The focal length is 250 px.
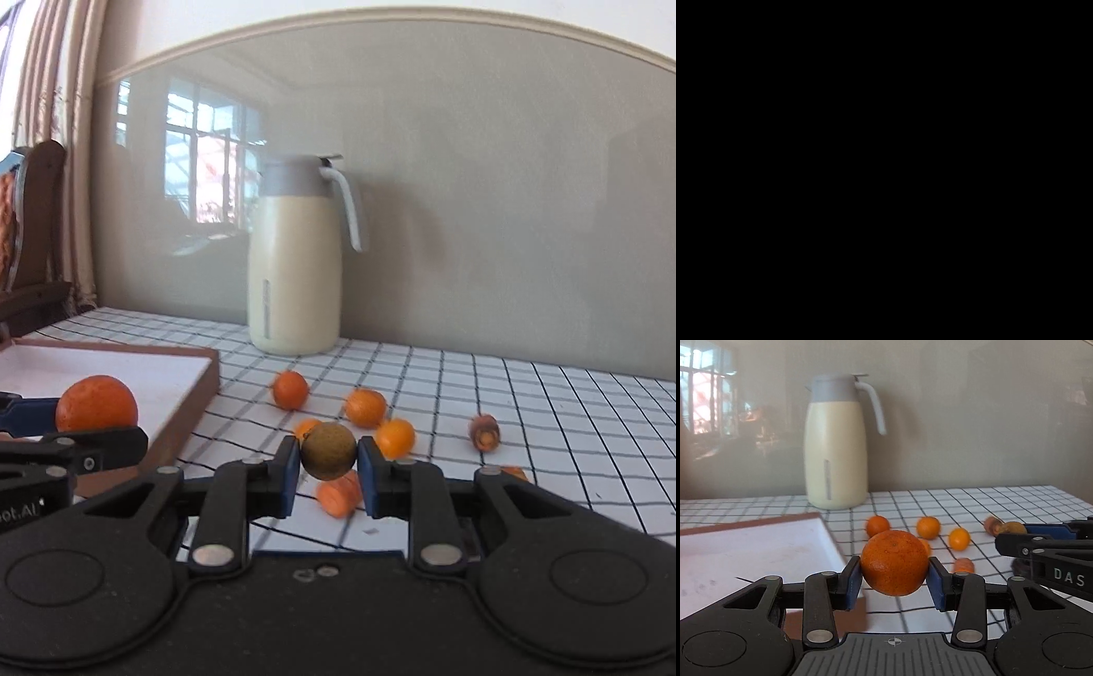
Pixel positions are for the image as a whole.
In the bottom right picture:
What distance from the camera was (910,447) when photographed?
64.1 centimetres

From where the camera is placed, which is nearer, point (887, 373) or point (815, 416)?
point (815, 416)

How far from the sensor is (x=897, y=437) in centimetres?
62.9

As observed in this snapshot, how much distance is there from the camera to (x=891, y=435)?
62.5 centimetres

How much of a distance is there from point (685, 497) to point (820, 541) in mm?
558

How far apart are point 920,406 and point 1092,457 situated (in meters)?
0.713

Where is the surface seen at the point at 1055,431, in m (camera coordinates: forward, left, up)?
(0.675, -0.551, 0.247)

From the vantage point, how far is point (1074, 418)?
0.666 meters

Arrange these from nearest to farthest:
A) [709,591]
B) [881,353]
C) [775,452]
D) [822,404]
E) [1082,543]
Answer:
[1082,543]
[709,591]
[822,404]
[881,353]
[775,452]

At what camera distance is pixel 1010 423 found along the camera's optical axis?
25.60 inches

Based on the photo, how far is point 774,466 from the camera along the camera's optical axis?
0.613m

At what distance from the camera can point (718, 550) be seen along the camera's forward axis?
1.098 ft

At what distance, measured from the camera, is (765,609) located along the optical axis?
7.2cm

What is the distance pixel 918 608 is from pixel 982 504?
371 millimetres

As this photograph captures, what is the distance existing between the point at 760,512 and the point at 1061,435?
2.982 ft

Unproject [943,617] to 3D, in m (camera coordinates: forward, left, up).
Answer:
(0.246, -0.059, -0.115)

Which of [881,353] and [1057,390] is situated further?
[1057,390]

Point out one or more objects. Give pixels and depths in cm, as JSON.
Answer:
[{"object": "orange", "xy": [895, 563], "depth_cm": 12.9}, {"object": "jug", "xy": [836, 443], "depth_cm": 47.6}, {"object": "box", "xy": [725, 566], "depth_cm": 30.9}]
